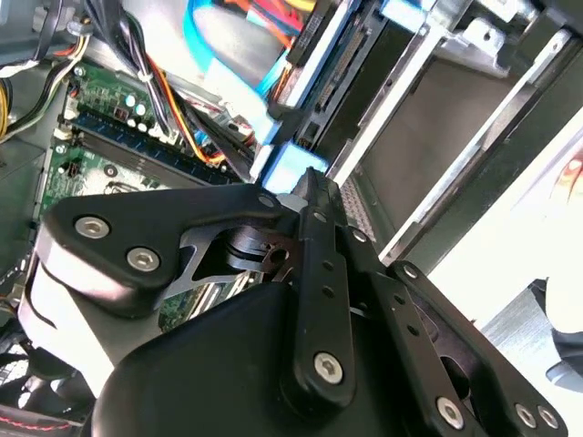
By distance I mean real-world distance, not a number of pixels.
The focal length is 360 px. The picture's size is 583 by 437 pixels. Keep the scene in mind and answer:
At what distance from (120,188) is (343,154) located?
0.241 metres

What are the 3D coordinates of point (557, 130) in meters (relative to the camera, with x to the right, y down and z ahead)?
(0.113, -0.036, 0.151)

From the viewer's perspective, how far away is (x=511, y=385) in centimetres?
8.6

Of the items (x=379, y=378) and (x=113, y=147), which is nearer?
(x=379, y=378)

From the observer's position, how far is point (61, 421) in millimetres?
278

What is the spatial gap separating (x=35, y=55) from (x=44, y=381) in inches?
9.98

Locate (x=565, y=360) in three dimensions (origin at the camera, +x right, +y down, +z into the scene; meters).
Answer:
(0.437, 0.229, 0.567)

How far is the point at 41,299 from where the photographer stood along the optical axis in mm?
73

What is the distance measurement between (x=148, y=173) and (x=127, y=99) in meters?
0.064

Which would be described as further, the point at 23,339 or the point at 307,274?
the point at 23,339

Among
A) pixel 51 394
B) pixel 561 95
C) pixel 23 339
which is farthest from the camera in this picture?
pixel 23 339

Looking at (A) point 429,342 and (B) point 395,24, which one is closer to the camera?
(A) point 429,342

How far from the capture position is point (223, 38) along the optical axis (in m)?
0.288

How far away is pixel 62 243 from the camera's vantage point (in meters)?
0.066

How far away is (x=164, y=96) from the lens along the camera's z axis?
0.787 feet

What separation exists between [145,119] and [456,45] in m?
0.239

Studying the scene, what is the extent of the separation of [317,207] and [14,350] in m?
0.335

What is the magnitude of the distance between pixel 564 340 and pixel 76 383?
0.646 m

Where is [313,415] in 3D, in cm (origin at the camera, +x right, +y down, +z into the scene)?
(0.4, 3.3, 6.0)

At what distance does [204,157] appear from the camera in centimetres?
28.4

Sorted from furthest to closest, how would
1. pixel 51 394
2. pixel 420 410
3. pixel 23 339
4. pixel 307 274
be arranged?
pixel 23 339, pixel 51 394, pixel 307 274, pixel 420 410

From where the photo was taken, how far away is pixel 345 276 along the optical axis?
93mm

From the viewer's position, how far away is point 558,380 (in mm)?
686
